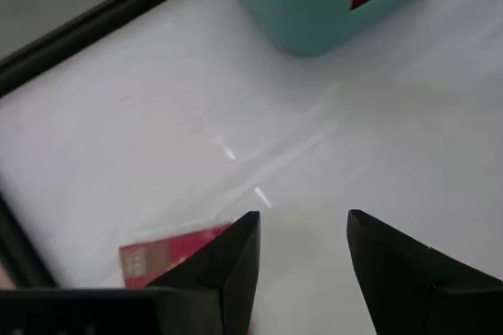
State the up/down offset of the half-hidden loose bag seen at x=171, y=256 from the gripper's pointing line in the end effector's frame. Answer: Estimate: 10.2 cm down.
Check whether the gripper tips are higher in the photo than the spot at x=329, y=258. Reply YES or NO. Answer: YES.
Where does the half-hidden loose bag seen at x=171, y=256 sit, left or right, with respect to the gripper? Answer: Left, judging by the image.
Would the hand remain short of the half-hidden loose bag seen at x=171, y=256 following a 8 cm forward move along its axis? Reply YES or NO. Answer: YES
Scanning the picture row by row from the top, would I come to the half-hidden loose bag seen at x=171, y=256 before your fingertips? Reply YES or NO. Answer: NO.
